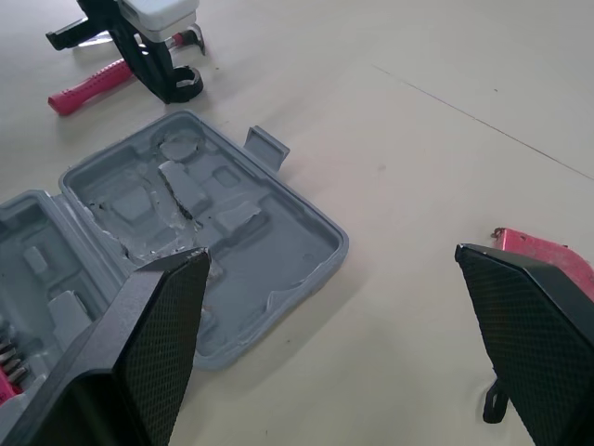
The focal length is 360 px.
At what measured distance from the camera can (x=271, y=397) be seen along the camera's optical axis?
200 mm

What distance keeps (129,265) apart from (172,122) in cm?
13.9

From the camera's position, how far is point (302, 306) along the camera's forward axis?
0.754 ft

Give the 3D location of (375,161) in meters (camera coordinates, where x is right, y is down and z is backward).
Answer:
(0.063, -0.052, -0.306)

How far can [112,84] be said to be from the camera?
0.372 metres

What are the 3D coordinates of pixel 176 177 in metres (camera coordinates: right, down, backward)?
(-0.094, -0.034, -0.280)

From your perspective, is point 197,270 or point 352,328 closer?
point 197,270

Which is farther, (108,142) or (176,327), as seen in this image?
(108,142)

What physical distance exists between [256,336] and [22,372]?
0.133 metres

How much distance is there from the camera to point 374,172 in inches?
11.76

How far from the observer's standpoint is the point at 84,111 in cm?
35.8

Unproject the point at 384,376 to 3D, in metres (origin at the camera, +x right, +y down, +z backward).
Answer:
(0.048, 0.087, -0.205)

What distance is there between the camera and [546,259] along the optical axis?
0.768 feet

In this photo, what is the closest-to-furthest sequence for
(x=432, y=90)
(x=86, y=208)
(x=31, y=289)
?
1. (x=31, y=289)
2. (x=86, y=208)
3. (x=432, y=90)

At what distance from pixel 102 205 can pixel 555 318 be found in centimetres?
29.5

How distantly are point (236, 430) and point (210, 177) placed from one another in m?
0.179

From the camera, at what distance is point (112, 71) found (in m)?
0.371

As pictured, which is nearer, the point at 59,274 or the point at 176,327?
the point at 176,327

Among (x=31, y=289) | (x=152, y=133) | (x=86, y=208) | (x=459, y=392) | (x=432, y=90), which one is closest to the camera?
(x=459, y=392)

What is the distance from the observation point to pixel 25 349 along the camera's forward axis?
8.44 inches

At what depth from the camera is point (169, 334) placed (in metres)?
0.074

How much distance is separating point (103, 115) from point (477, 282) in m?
0.375

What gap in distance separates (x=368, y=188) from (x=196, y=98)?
0.204 m
